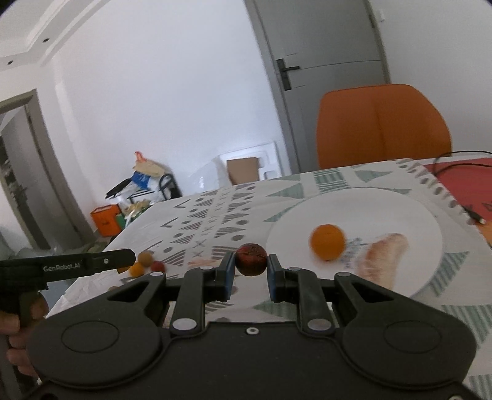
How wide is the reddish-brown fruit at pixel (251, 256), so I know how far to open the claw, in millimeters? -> 17
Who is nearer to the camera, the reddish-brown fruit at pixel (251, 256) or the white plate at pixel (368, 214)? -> reddish-brown fruit
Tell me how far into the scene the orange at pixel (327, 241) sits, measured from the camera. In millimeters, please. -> 244
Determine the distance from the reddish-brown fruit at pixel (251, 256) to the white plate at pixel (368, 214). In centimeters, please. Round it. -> 22
